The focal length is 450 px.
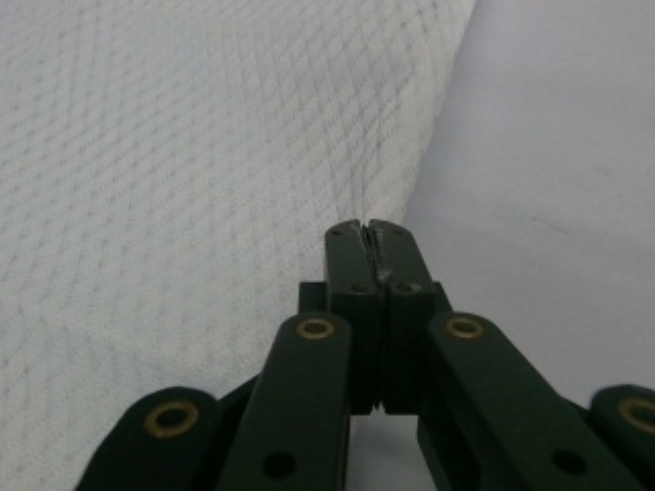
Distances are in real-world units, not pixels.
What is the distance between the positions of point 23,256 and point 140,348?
0.059 m

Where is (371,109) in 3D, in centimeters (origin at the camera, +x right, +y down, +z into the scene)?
(1.3, -4.0, 13.0)

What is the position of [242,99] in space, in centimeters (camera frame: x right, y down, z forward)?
(-2.8, -4.9, 15.0)

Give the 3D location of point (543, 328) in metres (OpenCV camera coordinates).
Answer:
(0.055, 0.021, 0.112)

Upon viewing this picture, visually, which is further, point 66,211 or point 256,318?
point 66,211

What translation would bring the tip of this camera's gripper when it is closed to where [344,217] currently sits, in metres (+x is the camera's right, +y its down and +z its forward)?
(-0.007, -0.014, 0.003)

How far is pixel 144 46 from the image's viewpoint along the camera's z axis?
0.171m

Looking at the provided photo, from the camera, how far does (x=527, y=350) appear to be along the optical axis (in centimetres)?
11.1

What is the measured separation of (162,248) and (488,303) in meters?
0.089

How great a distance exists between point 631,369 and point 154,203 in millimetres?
135

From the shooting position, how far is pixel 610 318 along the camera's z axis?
111 mm

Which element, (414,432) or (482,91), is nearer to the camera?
(414,432)

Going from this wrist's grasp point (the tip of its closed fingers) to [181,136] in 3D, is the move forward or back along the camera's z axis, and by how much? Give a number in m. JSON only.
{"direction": "forward", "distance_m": 0.033}

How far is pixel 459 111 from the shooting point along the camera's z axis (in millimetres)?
137

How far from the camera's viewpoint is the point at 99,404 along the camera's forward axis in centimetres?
10.2

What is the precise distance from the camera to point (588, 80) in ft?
0.449

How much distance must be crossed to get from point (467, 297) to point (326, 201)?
0.150ft

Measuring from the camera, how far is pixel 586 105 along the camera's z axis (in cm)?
13.4

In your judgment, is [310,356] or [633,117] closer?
[310,356]

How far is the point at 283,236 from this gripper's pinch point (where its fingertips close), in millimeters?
26

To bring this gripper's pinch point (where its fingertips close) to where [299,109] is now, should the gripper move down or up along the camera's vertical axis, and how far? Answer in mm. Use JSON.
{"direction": "up", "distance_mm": 50}

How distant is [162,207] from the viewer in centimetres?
13.2

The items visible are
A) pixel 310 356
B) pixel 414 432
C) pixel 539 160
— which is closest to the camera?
pixel 310 356

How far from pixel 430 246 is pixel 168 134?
0.300 feet

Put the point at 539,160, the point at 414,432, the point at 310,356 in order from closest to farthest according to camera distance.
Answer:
the point at 310,356
the point at 414,432
the point at 539,160

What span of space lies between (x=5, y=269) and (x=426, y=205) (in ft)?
0.397

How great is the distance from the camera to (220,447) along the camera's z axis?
0.055 metres
